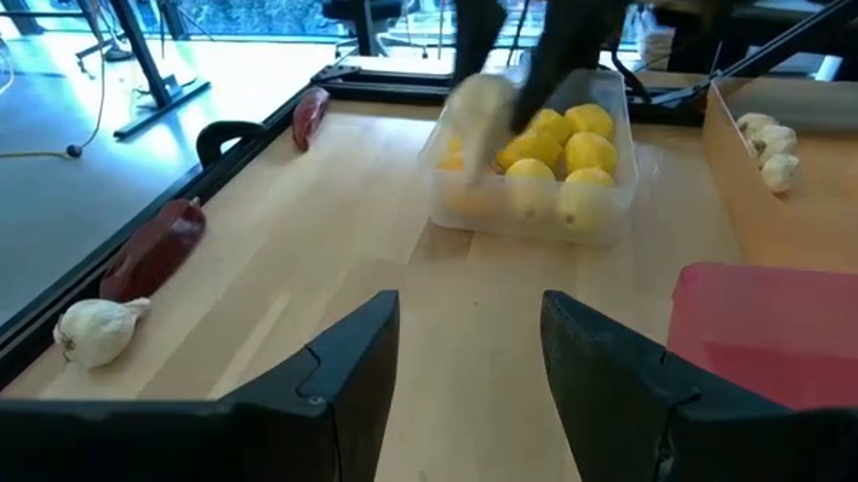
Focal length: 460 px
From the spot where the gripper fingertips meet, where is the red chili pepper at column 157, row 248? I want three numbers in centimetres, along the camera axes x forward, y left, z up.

(28.6, 24.6, 0.3)

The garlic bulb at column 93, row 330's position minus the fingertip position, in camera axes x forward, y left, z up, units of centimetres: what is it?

(20.5, 24.3, -5.0)

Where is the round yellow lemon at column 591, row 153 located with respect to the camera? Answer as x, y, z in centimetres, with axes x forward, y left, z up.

(45.0, -15.6, 7.5)

